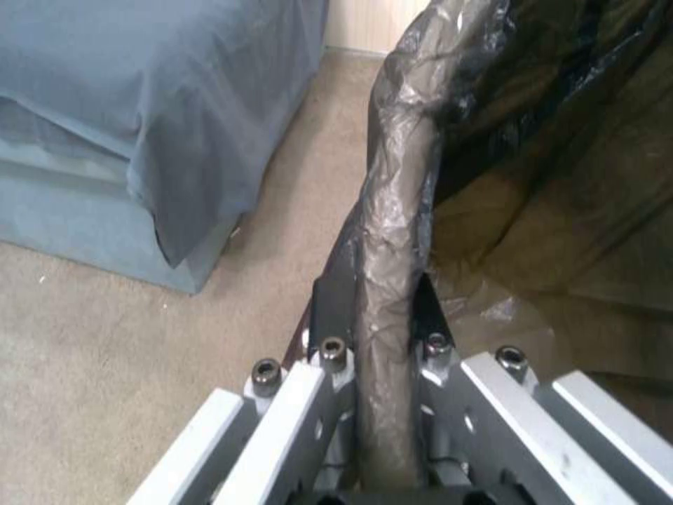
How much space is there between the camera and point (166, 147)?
0.36 m

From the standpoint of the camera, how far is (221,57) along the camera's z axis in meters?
0.42

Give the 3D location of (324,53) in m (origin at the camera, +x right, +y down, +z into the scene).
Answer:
(-0.032, -0.487, 1.090)

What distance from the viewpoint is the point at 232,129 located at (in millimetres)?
446

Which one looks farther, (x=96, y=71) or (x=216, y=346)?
(x=216, y=346)

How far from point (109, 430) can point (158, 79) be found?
0.35 m

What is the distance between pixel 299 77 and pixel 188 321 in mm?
404

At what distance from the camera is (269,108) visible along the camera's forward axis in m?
0.56

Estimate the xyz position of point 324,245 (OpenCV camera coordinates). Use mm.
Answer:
(-20, -16, 639)

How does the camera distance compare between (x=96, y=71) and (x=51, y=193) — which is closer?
(x=96, y=71)

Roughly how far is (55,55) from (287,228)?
39.2 cm

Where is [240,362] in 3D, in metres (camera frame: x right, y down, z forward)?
(-0.140, 0.118, 0.508)

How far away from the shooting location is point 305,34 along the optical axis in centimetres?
68.0

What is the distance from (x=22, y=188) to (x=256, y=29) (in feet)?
1.28

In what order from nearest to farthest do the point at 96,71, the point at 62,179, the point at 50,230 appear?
the point at 96,71 < the point at 62,179 < the point at 50,230

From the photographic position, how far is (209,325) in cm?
54.3

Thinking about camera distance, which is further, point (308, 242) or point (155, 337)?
point (308, 242)

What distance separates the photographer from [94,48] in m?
0.35

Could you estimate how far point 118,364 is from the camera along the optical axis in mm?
502

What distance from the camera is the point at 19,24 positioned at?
37.5 centimetres

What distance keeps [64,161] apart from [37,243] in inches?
11.66

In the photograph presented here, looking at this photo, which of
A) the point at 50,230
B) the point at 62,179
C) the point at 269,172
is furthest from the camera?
the point at 269,172

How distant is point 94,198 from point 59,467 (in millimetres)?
265
